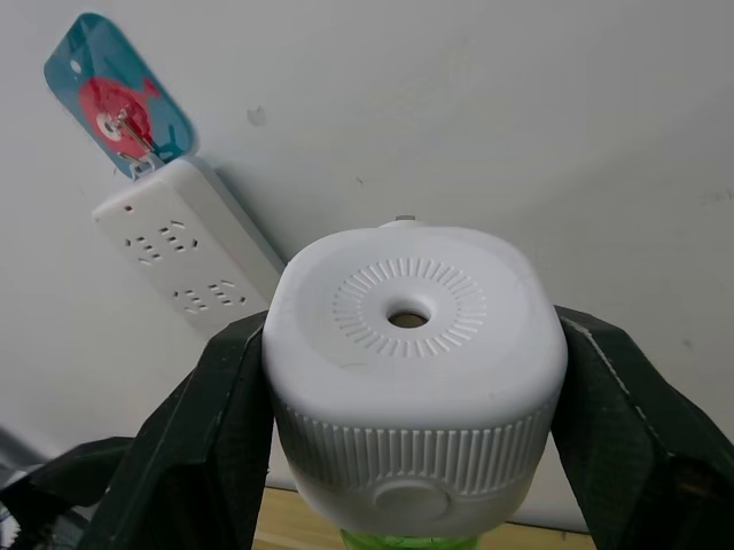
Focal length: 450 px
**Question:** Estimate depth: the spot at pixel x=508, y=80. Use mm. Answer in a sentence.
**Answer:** It's 173 mm away.

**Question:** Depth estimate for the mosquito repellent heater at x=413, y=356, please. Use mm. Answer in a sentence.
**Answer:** I'd estimate 78 mm.

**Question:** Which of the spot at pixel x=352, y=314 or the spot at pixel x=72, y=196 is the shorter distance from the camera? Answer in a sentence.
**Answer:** I'd say the spot at pixel x=352, y=314.

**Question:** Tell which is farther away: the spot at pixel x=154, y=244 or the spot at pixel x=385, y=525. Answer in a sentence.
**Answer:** The spot at pixel x=154, y=244 is farther.

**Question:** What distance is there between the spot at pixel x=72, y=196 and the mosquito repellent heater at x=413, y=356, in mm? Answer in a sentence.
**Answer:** My estimate is 337 mm.

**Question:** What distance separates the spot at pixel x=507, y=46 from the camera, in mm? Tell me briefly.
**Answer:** 166 mm or so.

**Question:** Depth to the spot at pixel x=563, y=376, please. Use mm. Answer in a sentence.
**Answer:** I'd say 76 mm.

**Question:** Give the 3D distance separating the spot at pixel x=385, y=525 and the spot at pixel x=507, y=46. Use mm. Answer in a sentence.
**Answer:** It's about 163 mm.

